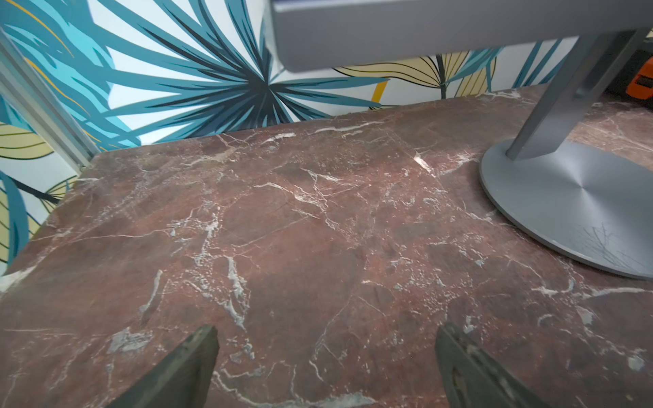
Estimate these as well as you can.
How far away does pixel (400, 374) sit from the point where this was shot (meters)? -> It's 0.157 m away.
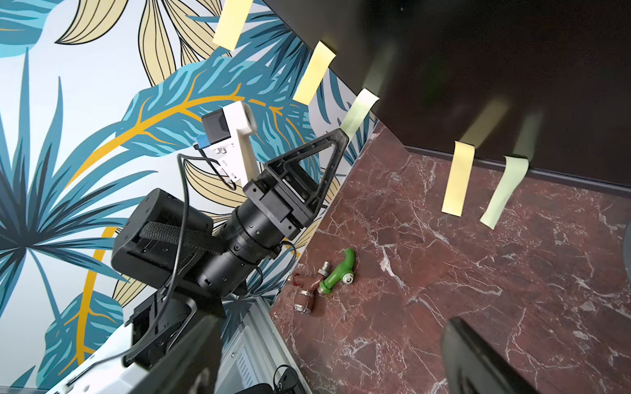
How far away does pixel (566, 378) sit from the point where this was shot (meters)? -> It's 0.304 m away.
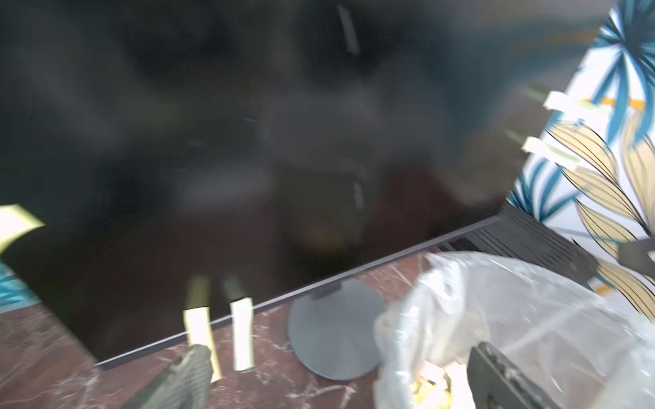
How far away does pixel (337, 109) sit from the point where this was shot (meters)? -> It's 0.234 m away.
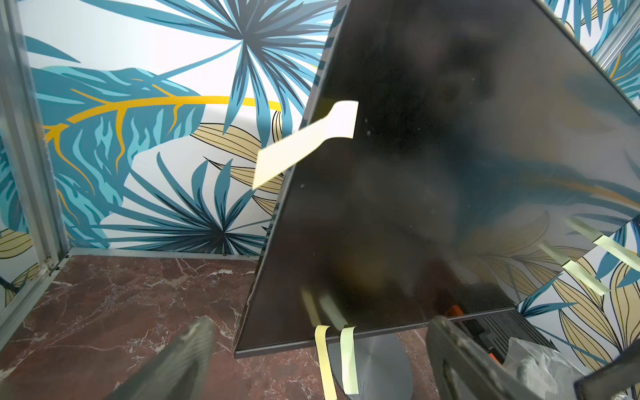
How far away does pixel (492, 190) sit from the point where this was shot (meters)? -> It's 0.214 m away.
